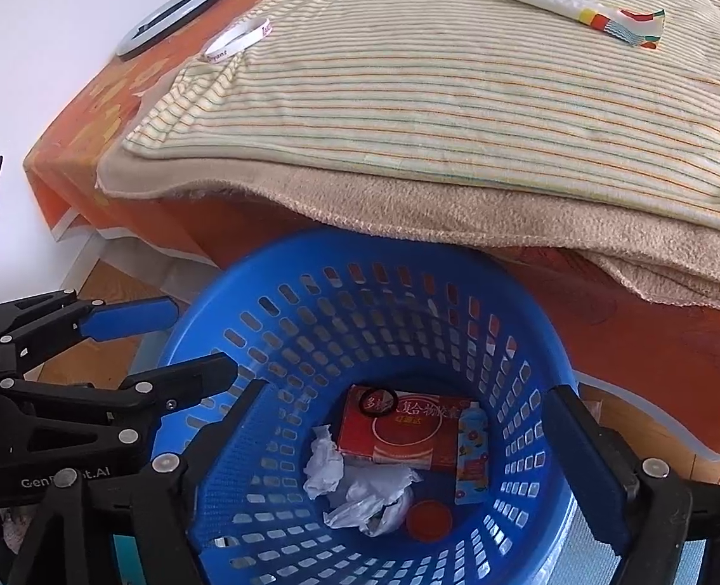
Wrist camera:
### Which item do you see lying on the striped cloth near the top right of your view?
A white tube with a colourful end is lying on the striped cloth.

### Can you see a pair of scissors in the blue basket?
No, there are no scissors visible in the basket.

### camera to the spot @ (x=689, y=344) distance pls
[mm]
about 155 mm

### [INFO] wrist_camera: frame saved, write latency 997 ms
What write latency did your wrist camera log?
997 ms

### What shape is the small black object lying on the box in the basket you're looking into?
A ring

